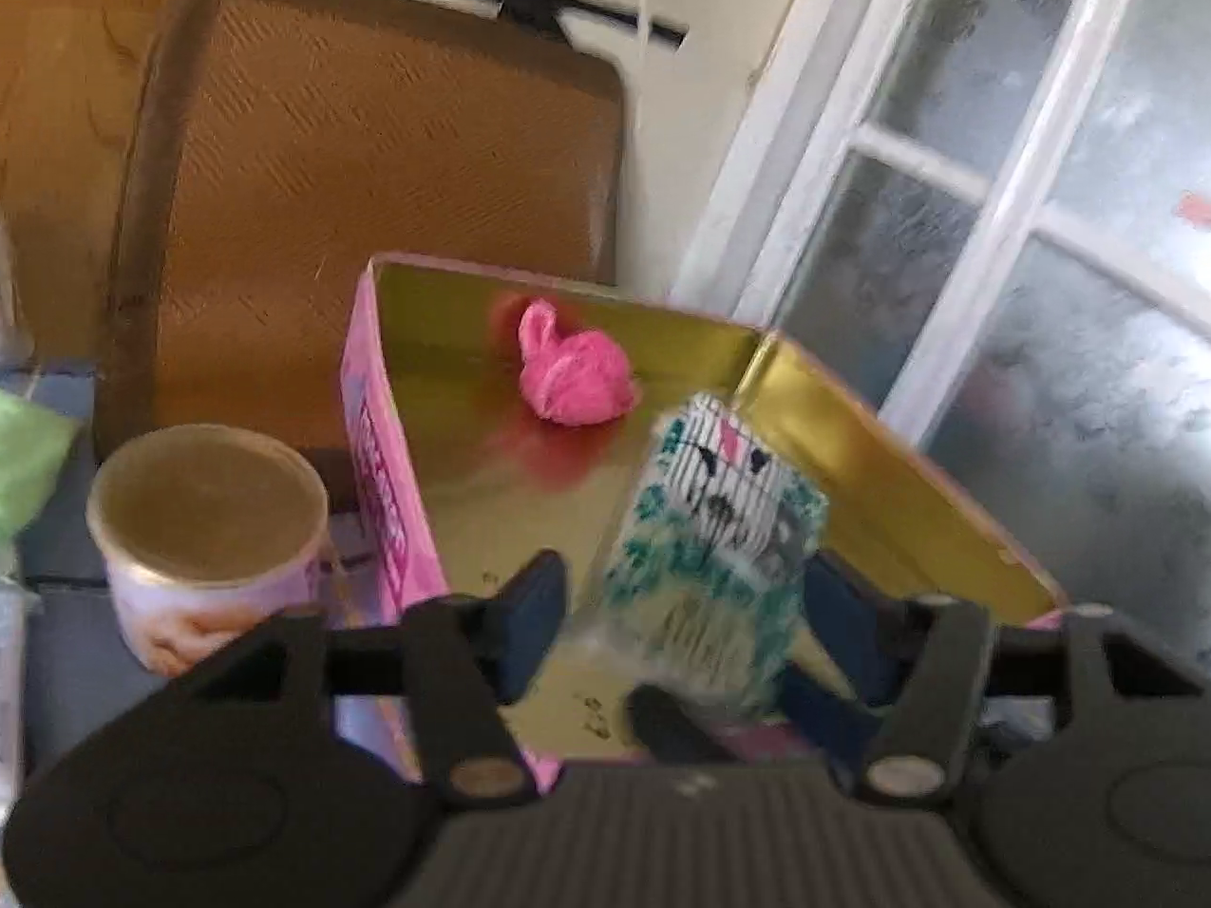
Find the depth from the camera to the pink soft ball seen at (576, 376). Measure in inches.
15.4 in or so.
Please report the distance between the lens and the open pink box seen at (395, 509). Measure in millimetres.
Depth: 215 mm.
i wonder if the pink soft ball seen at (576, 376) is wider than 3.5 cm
Yes.
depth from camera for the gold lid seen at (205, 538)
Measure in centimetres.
Roughly 17.7 cm.
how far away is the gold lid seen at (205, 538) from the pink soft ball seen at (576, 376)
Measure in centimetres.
Roughly 23.6 cm.
